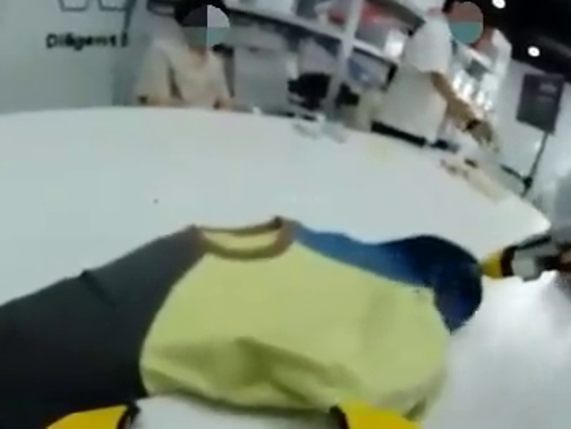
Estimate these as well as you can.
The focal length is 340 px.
Is the point at 147,318 nearer the camera than the point at 131,158, or is it the reverse? the point at 147,318
Is the point at 303,319 nearer the camera than the point at 292,354, or is it the reverse? the point at 292,354
Is the point at 482,356 nearer the camera than the point at 431,251, or is it the reverse? the point at 482,356
